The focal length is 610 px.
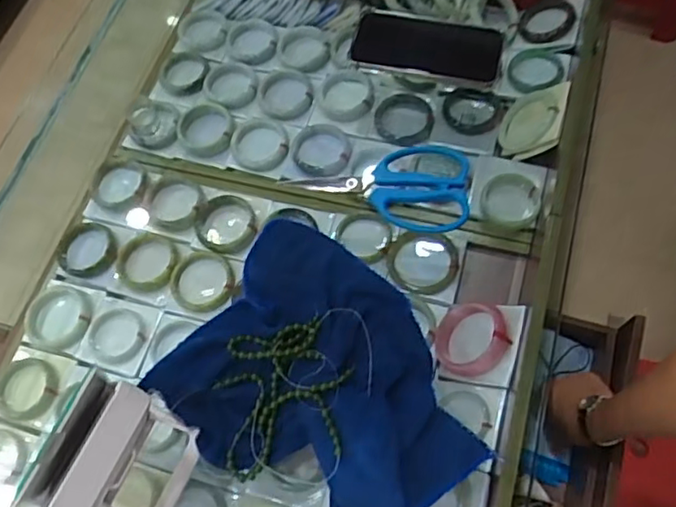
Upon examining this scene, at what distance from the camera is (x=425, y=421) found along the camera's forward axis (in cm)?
51.4

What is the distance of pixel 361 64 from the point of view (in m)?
0.668

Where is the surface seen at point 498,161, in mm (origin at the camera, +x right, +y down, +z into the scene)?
(189, -108, 722)

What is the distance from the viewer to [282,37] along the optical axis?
0.833 metres

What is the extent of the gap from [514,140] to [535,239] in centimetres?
12.8

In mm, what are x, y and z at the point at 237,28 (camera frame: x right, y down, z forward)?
(-139, -312, 854)

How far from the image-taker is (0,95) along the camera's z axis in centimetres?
179.1

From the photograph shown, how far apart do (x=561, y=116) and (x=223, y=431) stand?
488 mm

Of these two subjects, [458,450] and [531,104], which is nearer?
[458,450]

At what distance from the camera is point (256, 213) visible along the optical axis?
0.732 meters

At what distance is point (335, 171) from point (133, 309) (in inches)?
11.16

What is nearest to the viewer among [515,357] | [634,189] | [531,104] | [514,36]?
[515,357]

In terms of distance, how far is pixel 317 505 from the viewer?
58.3 centimetres

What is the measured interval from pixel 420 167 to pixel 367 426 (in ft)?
1.143

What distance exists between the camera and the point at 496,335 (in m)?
0.578

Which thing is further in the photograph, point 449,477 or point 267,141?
point 267,141

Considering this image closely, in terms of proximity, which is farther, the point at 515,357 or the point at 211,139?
the point at 211,139

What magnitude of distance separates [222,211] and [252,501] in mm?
329

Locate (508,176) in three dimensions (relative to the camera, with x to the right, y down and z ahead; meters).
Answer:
(0.194, -0.087, 0.700)

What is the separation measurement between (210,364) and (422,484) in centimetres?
20.4

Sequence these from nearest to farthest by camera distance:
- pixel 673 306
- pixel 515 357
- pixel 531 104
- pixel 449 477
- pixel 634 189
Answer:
pixel 449 477
pixel 515 357
pixel 531 104
pixel 673 306
pixel 634 189

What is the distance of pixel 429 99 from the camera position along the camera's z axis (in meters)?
0.771

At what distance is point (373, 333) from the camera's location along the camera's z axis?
540 millimetres
